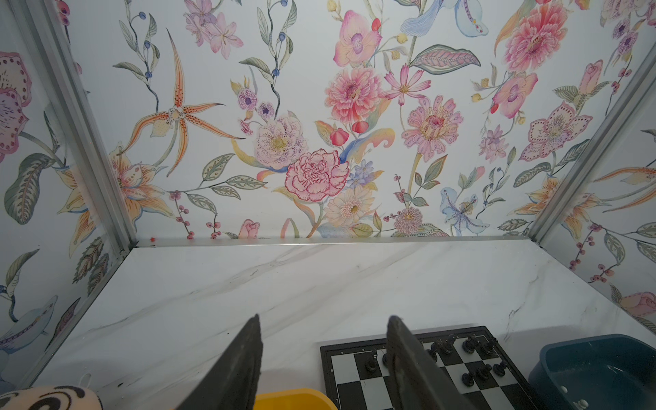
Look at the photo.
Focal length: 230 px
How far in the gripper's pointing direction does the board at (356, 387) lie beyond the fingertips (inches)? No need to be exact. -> 5
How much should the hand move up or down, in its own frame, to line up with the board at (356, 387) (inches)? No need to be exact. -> down 11
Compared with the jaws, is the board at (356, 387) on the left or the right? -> right
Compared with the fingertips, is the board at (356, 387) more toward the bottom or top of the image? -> bottom
